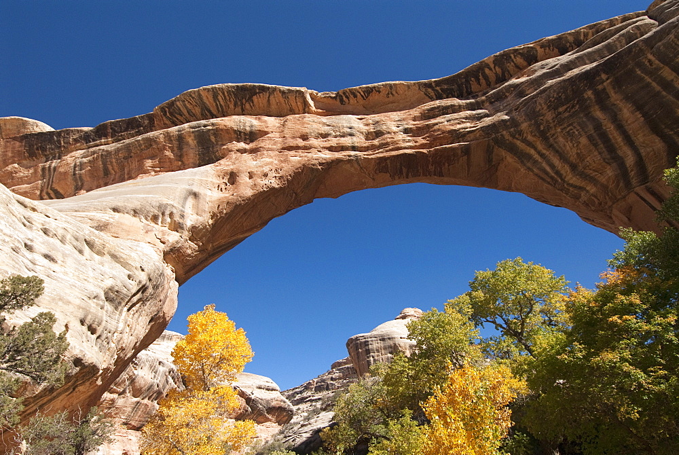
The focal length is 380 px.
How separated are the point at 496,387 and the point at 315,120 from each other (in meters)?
17.1

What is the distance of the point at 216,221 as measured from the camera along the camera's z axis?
18062 millimetres

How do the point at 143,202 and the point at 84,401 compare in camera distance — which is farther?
the point at 143,202

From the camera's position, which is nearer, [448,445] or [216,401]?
[448,445]

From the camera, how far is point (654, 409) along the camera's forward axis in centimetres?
991

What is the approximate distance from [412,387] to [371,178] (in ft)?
39.3

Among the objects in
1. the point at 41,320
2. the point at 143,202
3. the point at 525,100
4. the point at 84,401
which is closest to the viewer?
the point at 41,320

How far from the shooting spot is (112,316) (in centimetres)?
1098

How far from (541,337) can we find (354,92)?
59.4 ft

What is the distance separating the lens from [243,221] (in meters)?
20.0

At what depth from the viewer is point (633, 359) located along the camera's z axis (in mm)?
10461

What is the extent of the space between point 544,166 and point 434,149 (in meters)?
5.87

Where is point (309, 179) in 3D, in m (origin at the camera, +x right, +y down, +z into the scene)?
(-1.69, -2.74, 21.70)

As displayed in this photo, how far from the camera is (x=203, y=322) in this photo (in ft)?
64.8

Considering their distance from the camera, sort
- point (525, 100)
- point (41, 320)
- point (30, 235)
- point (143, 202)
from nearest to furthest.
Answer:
point (41, 320) < point (30, 235) < point (143, 202) < point (525, 100)

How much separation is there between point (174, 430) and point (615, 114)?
23.5 meters

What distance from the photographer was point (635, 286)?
11586 mm

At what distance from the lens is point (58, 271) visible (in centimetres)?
1002

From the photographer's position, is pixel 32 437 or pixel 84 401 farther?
pixel 84 401

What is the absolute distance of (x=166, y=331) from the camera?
142ft

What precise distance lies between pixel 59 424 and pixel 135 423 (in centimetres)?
1708

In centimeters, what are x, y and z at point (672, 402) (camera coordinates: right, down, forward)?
(807, 424, 920)

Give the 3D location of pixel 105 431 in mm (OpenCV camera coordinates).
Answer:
(-10708, 9340, 17375)
